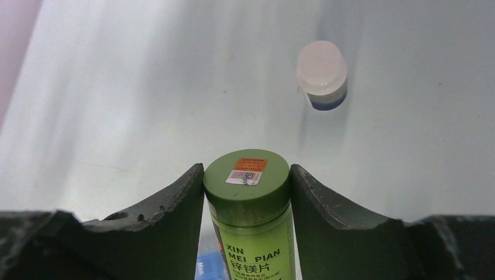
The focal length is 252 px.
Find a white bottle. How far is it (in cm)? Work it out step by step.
Position in the image: (321, 74)
Edges: (297, 75), (347, 75)
Apparent size = 347 − 297 = 50 px
True size ≈ 4.7 cm
Depth = focal length × true size / apparent size = 252 × 4.7 / 50 = 23.7 cm
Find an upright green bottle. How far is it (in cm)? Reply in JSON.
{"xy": [251, 233], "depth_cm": 12.8}
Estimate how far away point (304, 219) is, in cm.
11.4
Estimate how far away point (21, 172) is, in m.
0.491
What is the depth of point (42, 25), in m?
0.558
